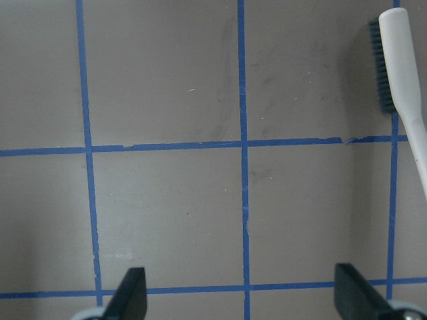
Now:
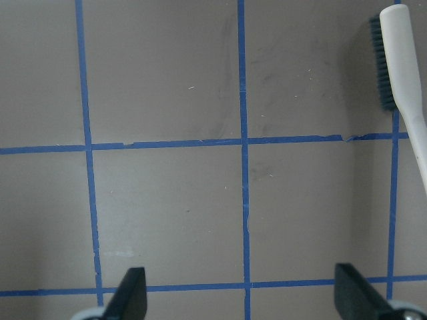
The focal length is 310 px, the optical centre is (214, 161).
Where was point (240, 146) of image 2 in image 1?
[240, 148]
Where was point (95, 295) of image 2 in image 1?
[94, 297]
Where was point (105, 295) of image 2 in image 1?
[105, 297]
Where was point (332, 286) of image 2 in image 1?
[332, 288]
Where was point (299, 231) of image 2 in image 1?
[298, 234]
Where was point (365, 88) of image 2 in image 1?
[365, 91]
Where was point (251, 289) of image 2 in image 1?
[251, 292]
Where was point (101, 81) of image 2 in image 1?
[101, 83]
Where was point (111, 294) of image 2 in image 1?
[111, 296]
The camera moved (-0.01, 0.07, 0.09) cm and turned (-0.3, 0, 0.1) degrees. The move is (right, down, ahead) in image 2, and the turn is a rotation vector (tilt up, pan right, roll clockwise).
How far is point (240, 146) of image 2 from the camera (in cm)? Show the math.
In image 1: (240, 148)
Lens distortion: small
Corrected for the turn = (240, 148) rotated by (0.3, 0, -0.1) degrees = (240, 146)
Parallax in x = 240 - 240 = 0 px, too small to triangulate
Depth ~ 48.2 cm
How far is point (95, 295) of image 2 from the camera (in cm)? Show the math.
In image 1: (94, 297)
Lens distortion: small
Corrected for the turn = (94, 297) rotated by (0.3, 0, -0.1) degrees = (95, 295)
Parallax in x = 95 - 95 = 0 px, too small to triangulate
Depth ~ 51.0 cm
